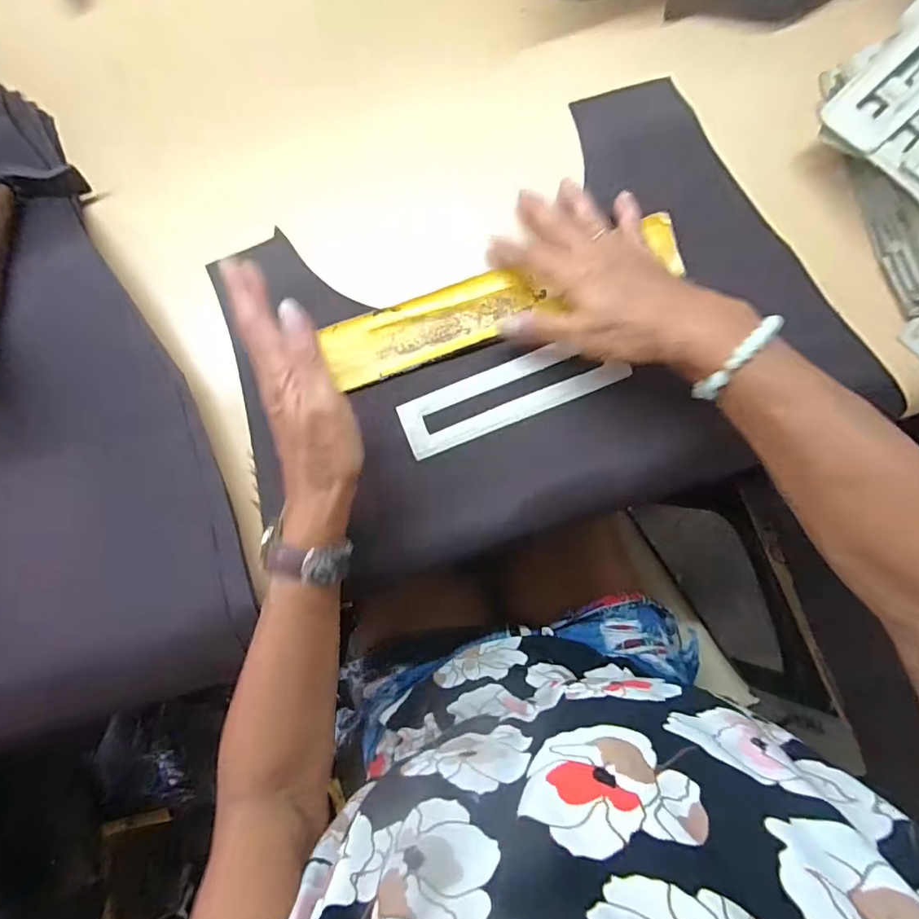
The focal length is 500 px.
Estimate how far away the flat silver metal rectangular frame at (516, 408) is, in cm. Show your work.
Edges: (411, 452), (629, 367)
Actual size ≈ 16.5 cm
Size in pixels = sqrt((629 - 411)^2 + (452 - 367)^2) = 234 px
Depth = focal length * actual size / size in pixels = 500 * 16.5 / 234 = 35.3 cm
